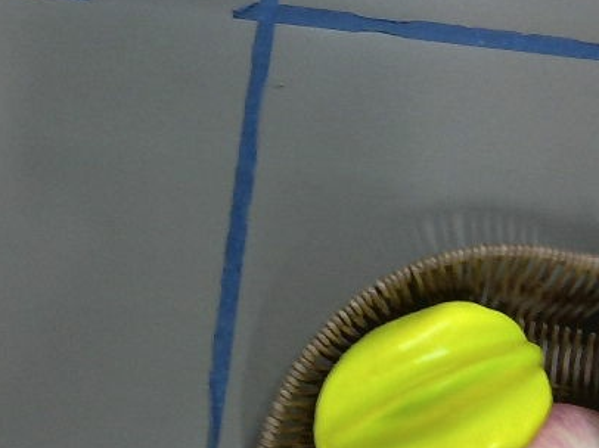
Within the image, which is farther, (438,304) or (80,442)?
(80,442)

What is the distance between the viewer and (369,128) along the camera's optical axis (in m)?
0.349

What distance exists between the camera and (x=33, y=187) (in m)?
0.337

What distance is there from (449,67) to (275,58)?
9.0cm

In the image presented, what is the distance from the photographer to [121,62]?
1.117ft

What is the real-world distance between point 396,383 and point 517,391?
0.051 metres

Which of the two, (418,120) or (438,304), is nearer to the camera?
(438,304)

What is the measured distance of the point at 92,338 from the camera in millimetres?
339

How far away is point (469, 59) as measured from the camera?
354 millimetres

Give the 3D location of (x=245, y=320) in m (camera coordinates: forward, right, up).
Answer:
(0.344, -0.027, -0.048)

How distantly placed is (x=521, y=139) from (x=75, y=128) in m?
0.228

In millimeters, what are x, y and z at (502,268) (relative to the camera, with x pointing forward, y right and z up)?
(315, 92, -20)

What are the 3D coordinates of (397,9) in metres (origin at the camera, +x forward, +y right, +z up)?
(0.351, 0.051, 0.111)

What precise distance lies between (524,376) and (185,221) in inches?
6.77

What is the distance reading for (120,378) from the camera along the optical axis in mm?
340

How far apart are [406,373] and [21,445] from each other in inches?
7.66

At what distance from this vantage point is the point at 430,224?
0.351 metres

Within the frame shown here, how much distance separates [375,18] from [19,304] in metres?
0.231

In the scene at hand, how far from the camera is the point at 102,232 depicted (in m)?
0.340

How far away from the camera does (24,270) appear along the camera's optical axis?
0.337m
